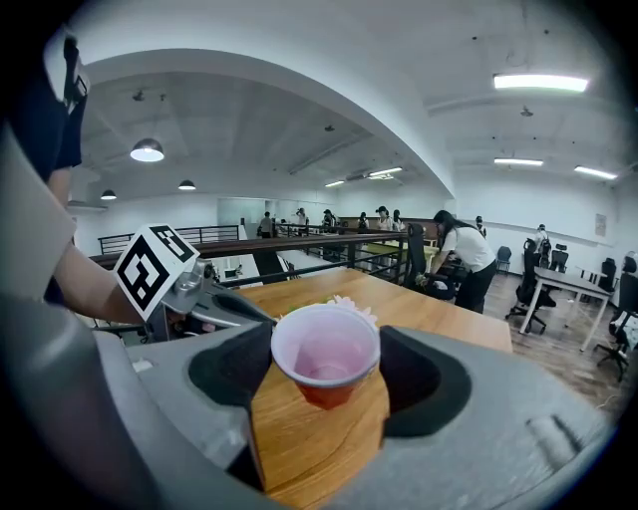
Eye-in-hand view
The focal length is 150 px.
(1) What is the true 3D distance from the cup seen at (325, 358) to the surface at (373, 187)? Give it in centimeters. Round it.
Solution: 650 cm
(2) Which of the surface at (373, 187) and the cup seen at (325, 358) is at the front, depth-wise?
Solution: the cup seen at (325, 358)
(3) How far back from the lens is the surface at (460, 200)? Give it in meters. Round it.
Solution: 3.73 m
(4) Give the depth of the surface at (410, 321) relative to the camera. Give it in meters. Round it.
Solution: 0.50 m
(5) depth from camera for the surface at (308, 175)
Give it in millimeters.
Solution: 6014 mm
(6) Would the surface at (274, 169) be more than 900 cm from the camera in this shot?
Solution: no
